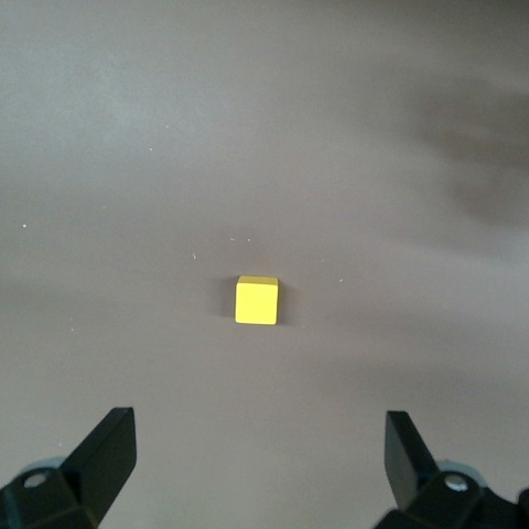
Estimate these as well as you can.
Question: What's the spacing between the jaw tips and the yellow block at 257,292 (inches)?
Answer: The yellow block at 257,292 is 13.9 in away.

